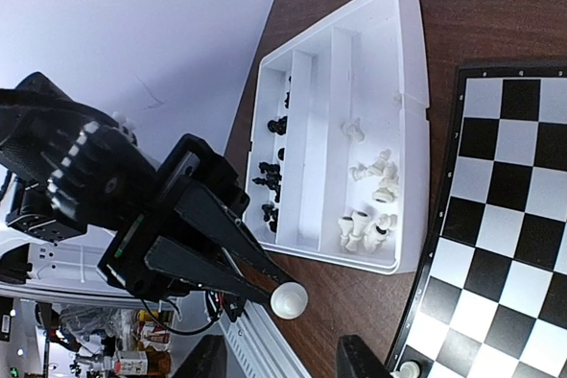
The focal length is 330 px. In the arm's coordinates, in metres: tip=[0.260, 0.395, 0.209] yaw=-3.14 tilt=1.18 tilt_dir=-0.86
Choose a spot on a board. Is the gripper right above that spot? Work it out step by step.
Board: at (488, 328)
Spot straight below the gripper: (494, 302)
Offset right in the picture: about -0.006 m
Offset up in the picture: about -0.019 m
Picture right, in the arm's axes = (cos(yaw), sin(yaw)) = (cos(-3.14), sin(-3.14)) = (-1.000, -0.002)
Picture up, in the arm's axes = (-sin(yaw), cos(yaw)) = (0.002, -1.000)
Move = offset right * picture right + offset up * picture up = -0.006 * (-1.000, -0.002) + (-0.019) * (0.002, -1.000) = (0.006, 0.019) m
New position = tip + move = (0.260, 0.395) + (0.006, 0.019) = (0.266, 0.414) m
Length of the move = sqrt(0.006^2 + 0.019^2) = 0.01992 m
Lined up (within 0.02 m)? 0.01992 < 0.02, so yes
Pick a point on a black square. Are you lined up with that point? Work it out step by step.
Black square: at (510, 180)
Spot straight below the gripper: (494, 302)
Offset right in the picture: about 0.027 m
Offset up in the picture: about 0.080 m
Picture right, in the arm's axes = (cos(yaw), sin(yaw)) = (cos(-3.14), sin(-3.14)) = (-1.000, -0.002)
Picture up, in the arm's axes = (-sin(yaw), cos(yaw)) = (0.002, -1.000)
Move = offset right * picture right + offset up * picture up = 0.027 * (-1.000, -0.002) + 0.080 * (0.002, -1.000) = (-0.027, -0.080) m
New position = tip + move = (0.260, 0.395) + (-0.027, -0.080) = (0.233, 0.315) m
Length of the move = sqrt((-0.027)^2 + (-0.080)^2) = 0.084 m
Lined up (within 0.02 m)? 0.084 >= 0.02, so no
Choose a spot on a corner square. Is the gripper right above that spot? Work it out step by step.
Corner square: at (478, 139)
Spot straight below the gripper: (494, 302)
Offset right in the picture: about 0.010 m (measured parallel to the ground, though from here the point appears left of the landing spot)
Offset up in the picture: about 0.119 m
Picture right, in the arm's axes = (cos(yaw), sin(yaw)) = (cos(-3.14), sin(-3.14)) = (-1.000, -0.002)
Picture up, in the arm's axes = (-sin(yaw), cos(yaw)) = (0.002, -1.000)
Move = offset right * picture right + offset up * picture up = 0.010 * (-1.000, -0.002) + 0.119 * (0.002, -1.000) = (-0.010, -0.119) m
New position = tip + move = (0.260, 0.395) + (-0.010, -0.119) = (0.250, 0.276) m
Length of the move = sqrt((-0.010)^2 + (-0.119)^2) = 0.119 m
Lined up (within 0.02 m)? 0.119 >= 0.02, so no
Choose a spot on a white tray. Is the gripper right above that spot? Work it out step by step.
White tray: at (357, 65)
Spot straight below the gripper: (494, 302)
Offset right in the picture: about -0.103 m
Offset up in the picture: about 0.267 m
Picture right, in the arm's axes = (cos(yaw), sin(yaw)) = (cos(-3.14), sin(-3.14)) = (-1.000, -0.002)
Picture up, in the arm's axes = (-sin(yaw), cos(yaw)) = (0.002, -1.000)
Move = offset right * picture right + offset up * picture up = -0.103 * (-1.000, -0.002) + 0.267 * (0.002, -1.000) = (0.104, -0.267) m
New position = tip + move = (0.260, 0.395) + (0.104, -0.267) = (0.364, 0.128) m
Length of the move = sqrt(0.104^2 + (-0.267)^2) = 0.287 m
Lined up (within 0.02 m)? 0.287 >= 0.02, so no
